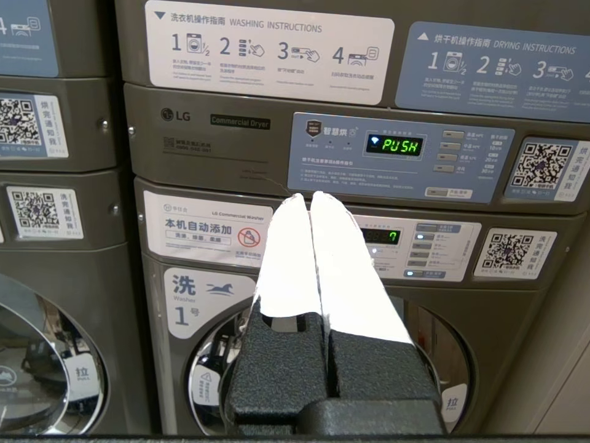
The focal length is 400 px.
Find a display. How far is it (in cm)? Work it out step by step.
Pixel: (381, 143)
Edges: (367, 143), (422, 147)
Span in the image = sqrt((422 - 367)^2 + (147 - 143)^2) = 55 px
True span ≈ 7.0 cm
Depth = focal length * true span / span in the image = 400 * 7.0 / 55 = 50.9 cm
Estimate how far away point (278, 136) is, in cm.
50.4
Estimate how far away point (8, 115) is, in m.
0.52
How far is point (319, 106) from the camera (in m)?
0.48
